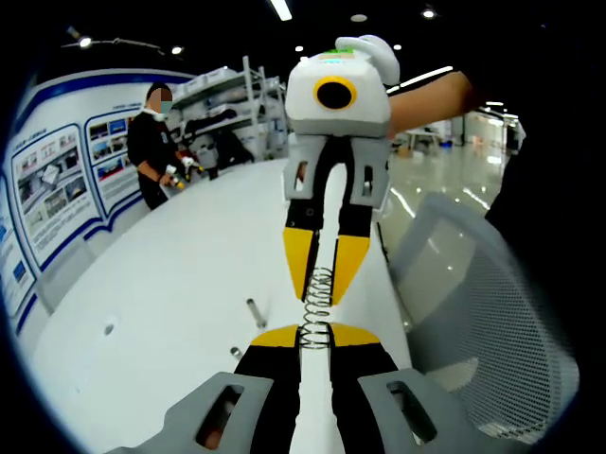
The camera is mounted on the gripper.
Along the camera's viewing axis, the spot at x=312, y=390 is 18.8 cm out.
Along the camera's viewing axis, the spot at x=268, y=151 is 269.7 cm out.
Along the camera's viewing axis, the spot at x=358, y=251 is 12.4 cm out.
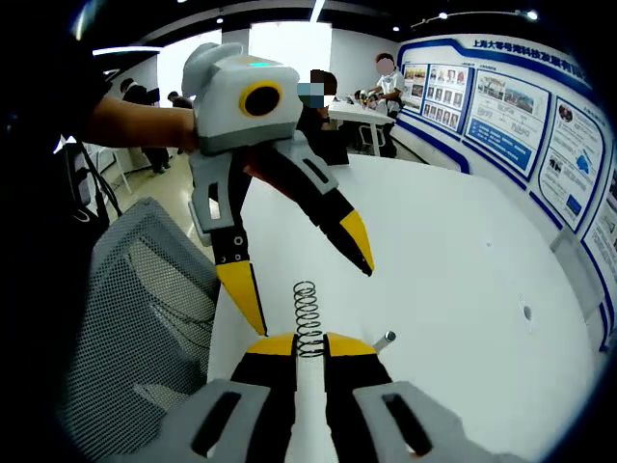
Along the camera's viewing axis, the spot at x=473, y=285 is 29.0 cm out.
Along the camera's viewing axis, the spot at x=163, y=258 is 20.7 cm out.
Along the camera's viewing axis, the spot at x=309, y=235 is 36.4 cm out.
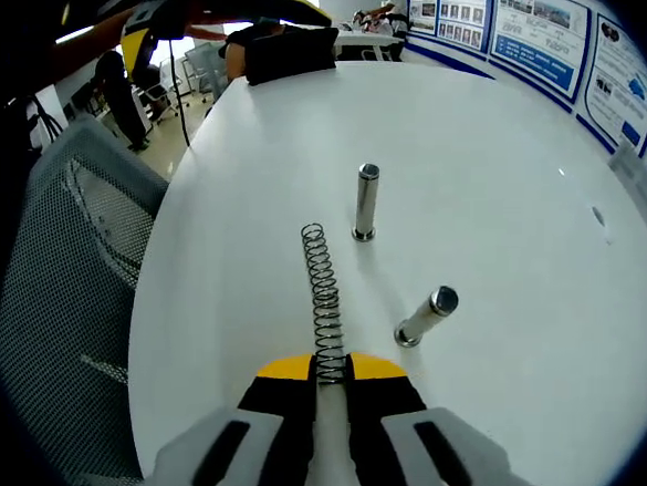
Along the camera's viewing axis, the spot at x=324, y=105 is 31.7 cm out.
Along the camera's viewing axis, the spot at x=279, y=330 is 13.2 cm out.
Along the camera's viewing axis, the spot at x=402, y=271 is 14.9 cm out.
